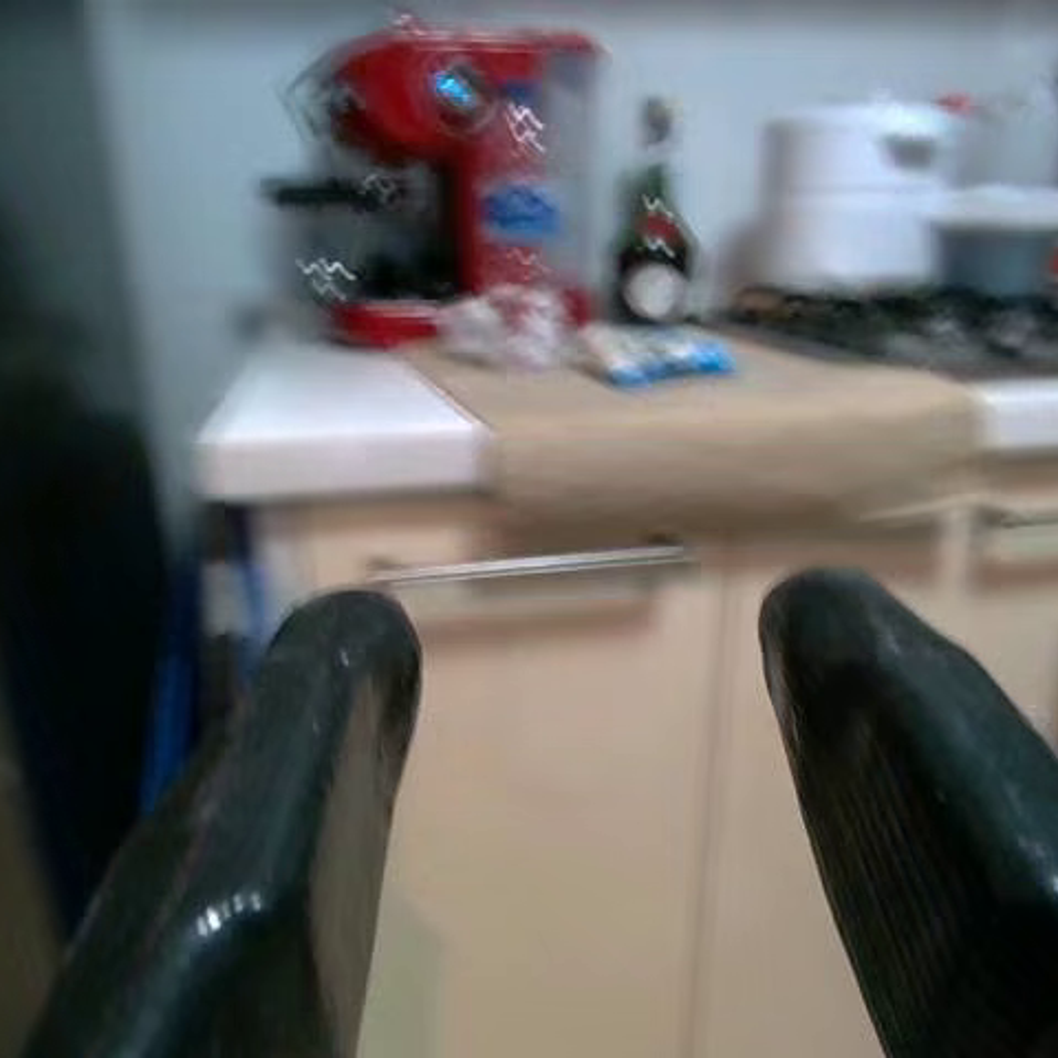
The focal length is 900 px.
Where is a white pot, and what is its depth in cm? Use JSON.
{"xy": [851, 144], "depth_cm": 82.0}
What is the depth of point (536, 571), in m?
0.547
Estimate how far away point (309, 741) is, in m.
0.068
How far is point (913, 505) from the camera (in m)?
0.587
